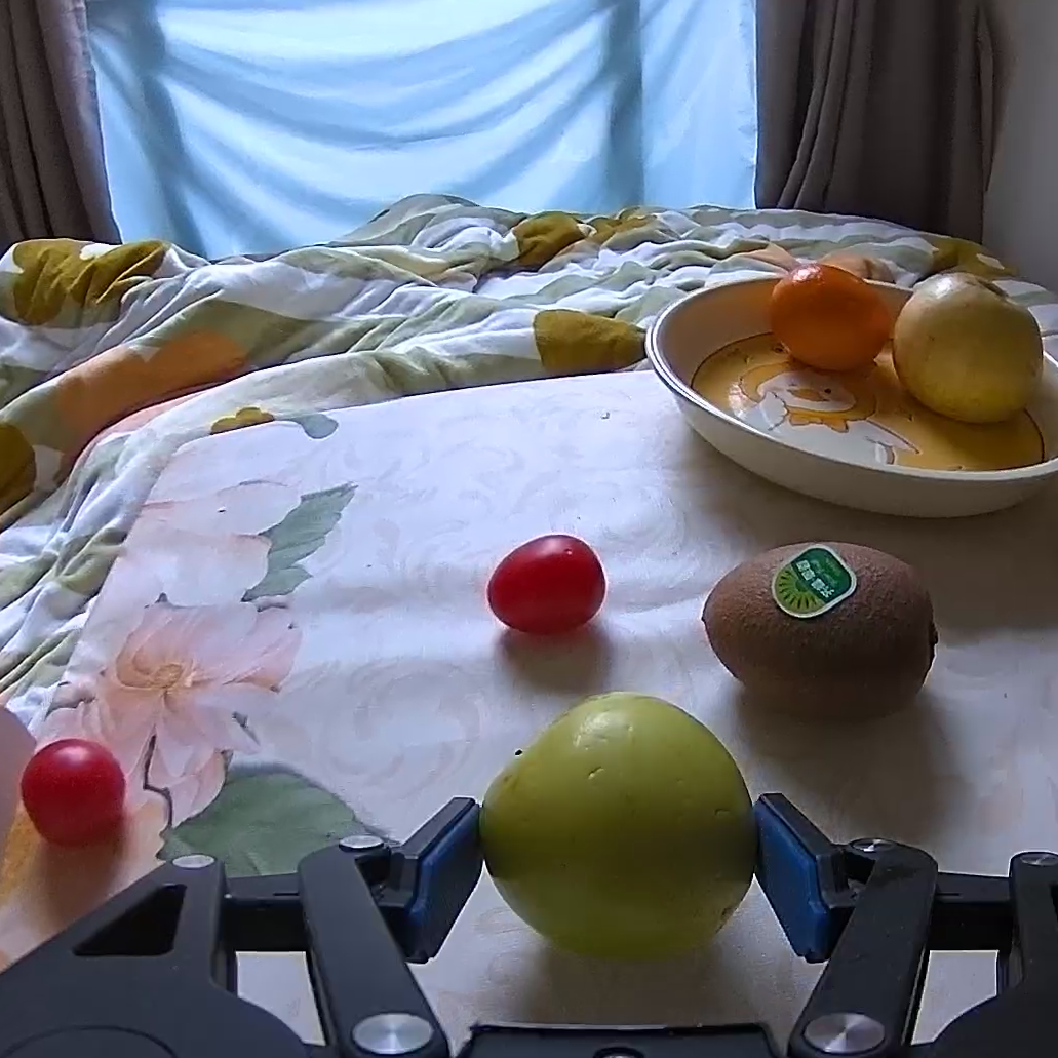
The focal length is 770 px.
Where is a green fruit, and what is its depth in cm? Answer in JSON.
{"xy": [620, 828], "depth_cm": 12.4}
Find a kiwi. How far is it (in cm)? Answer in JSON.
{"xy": [860, 652], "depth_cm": 18.0}
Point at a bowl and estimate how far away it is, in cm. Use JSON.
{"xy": [711, 318], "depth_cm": 34.7}
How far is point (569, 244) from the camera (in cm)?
102.8
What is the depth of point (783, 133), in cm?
119.7
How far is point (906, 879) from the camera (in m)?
0.093
